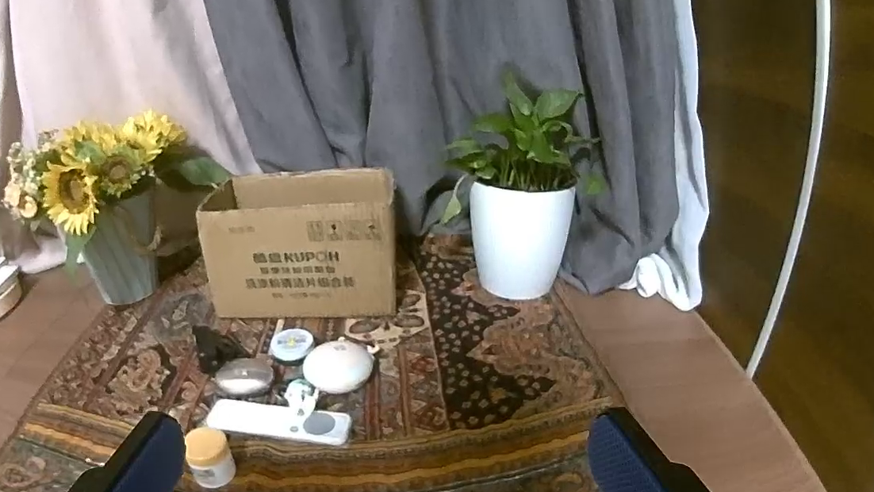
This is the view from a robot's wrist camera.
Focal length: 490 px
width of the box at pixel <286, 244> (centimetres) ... 23.1
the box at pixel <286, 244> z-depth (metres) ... 0.552
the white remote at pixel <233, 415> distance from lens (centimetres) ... 44.0
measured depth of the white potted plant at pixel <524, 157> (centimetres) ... 57.3
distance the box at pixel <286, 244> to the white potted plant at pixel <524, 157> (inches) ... 12.0
